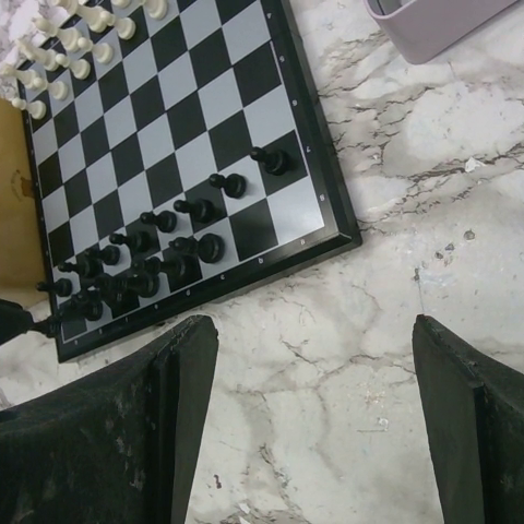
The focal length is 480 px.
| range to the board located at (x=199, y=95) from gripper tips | 23.7 centimeters. |
